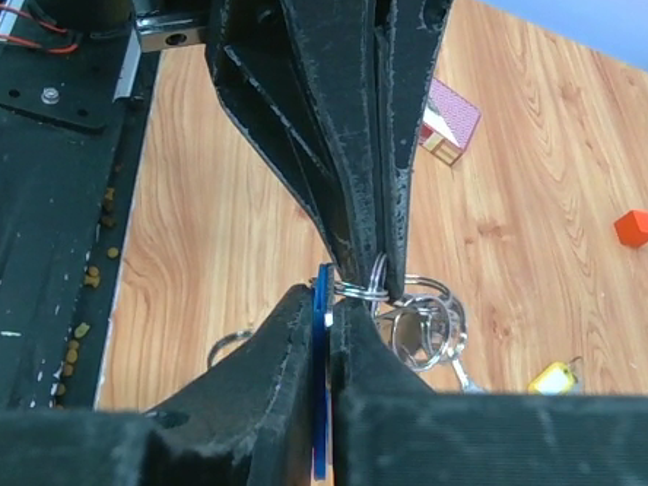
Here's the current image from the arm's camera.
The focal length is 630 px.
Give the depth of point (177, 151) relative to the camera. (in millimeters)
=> 425 mm
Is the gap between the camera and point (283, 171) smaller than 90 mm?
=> No
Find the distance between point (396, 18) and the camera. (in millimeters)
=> 131 mm
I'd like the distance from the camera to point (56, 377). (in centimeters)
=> 32.7 cm
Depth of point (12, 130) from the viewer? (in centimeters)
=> 37.8 cm
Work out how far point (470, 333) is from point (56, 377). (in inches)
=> 10.7 in
